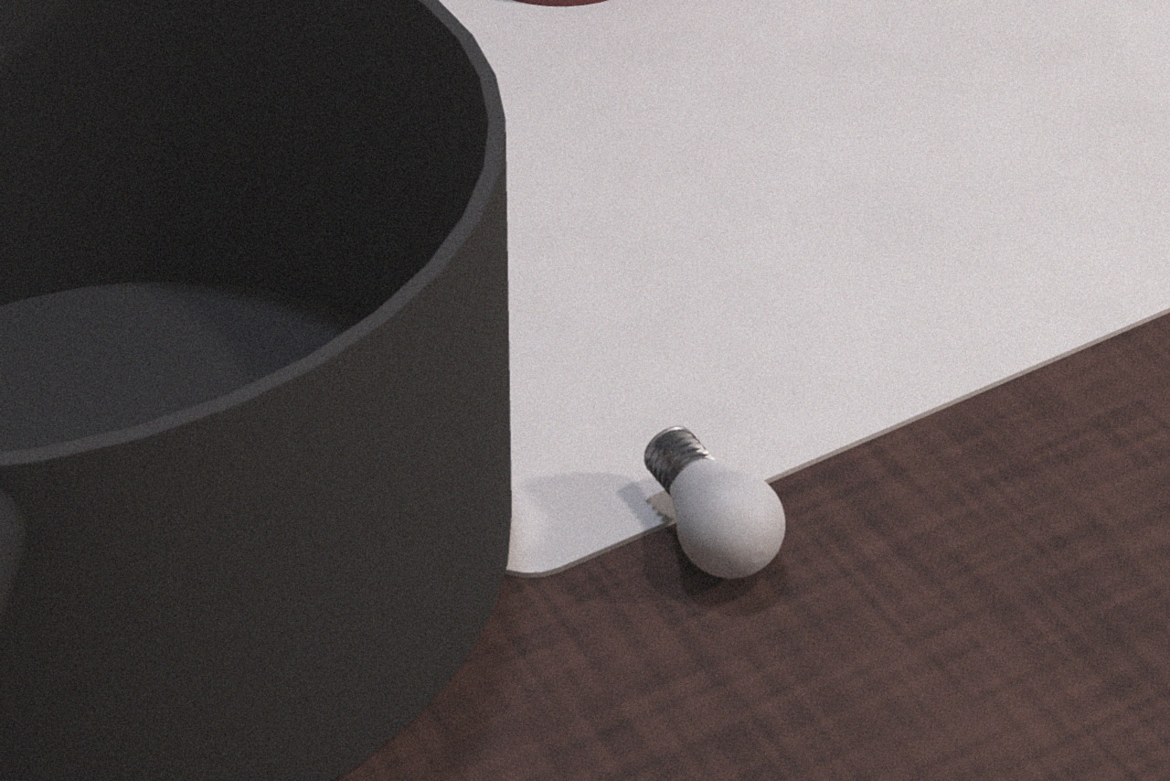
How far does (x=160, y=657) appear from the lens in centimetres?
33.9

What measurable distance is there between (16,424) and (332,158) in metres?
0.088

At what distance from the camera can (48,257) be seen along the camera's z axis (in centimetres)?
47.9

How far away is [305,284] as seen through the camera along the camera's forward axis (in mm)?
479

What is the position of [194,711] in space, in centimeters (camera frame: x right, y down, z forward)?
(-6.5, 5.3, 35.0)

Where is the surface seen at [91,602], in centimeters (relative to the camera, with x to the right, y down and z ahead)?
(-7.6, 3.3, 32.7)

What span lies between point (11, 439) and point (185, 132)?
0.076 metres

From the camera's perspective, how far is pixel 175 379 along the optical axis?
46.1cm

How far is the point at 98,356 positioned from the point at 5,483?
163 millimetres

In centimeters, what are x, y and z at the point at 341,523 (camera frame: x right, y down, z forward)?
(-4.0, 2.2, 34.4)

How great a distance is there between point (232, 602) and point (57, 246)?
0.546 ft

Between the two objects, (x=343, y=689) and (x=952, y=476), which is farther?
(x=952, y=476)

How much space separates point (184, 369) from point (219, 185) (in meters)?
0.042

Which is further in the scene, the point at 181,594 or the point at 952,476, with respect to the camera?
the point at 952,476

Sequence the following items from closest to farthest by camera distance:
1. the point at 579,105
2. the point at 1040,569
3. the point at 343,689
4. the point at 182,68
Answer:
the point at 343,689 → the point at 1040,569 → the point at 182,68 → the point at 579,105

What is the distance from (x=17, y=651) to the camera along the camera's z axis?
0.331 meters

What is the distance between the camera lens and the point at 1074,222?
0.507 metres

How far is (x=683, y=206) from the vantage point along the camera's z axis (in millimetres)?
514

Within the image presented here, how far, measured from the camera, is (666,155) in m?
0.531

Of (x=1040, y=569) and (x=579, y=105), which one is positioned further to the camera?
(x=579, y=105)

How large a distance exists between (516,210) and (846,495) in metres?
0.123

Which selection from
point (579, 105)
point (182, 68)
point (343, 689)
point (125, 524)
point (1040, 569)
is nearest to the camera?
point (125, 524)

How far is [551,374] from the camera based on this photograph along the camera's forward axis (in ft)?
1.530
